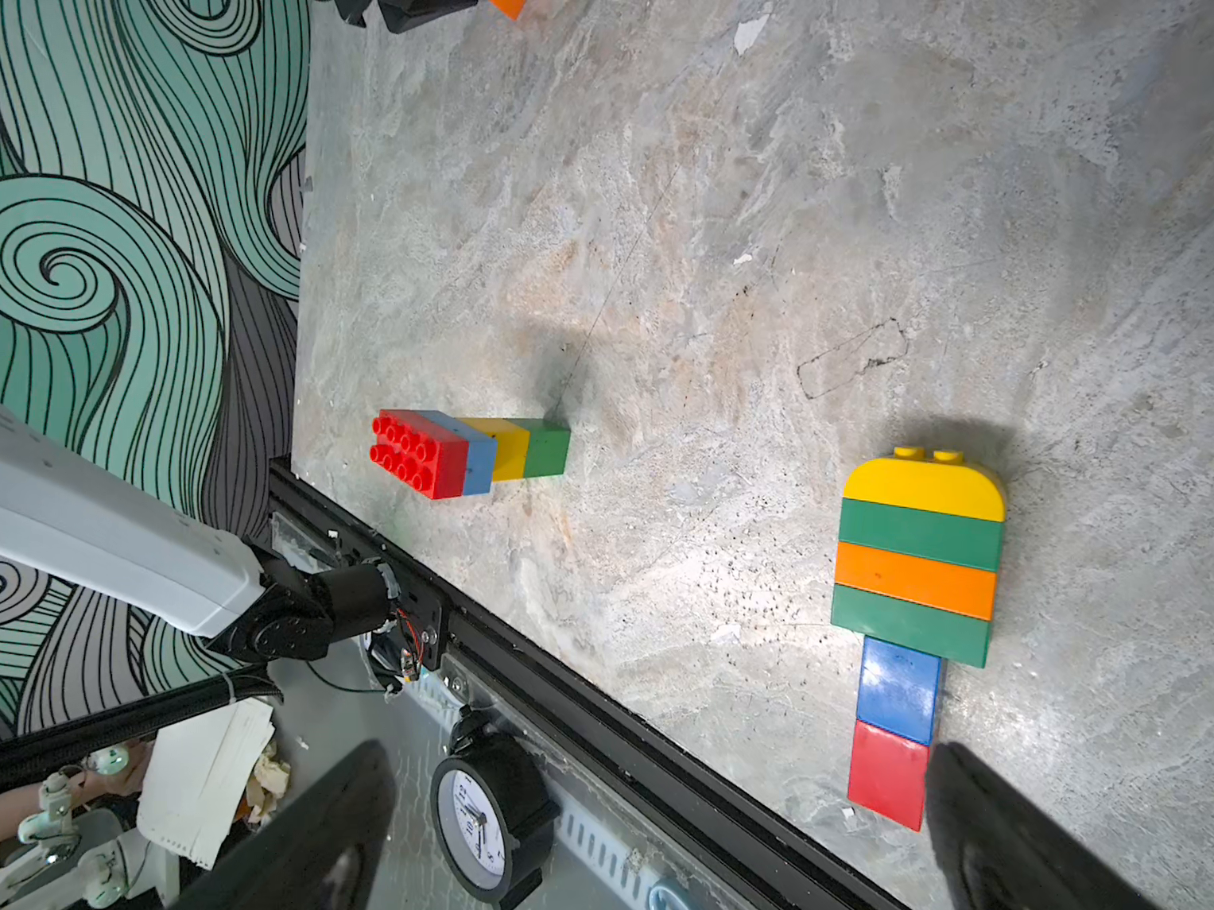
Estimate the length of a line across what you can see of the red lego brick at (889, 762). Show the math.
True span ~ 3.7 cm
Opposite edges: (883, 814), (893, 734)
Apparent span = sqrt((893 - 883)**2 + (814 - 734)**2) = 81 px
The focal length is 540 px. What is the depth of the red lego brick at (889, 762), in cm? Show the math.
Depth = focal length * true span / apparent span = 540 * 3.7 / 81 = 24.7 cm
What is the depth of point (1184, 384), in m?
0.203
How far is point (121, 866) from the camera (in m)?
0.984
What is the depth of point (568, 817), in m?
0.411
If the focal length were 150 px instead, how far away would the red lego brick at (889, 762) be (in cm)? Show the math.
Depth = focal length * true span / apparent span = 150 * 3.7 / 81 = 6.9 cm
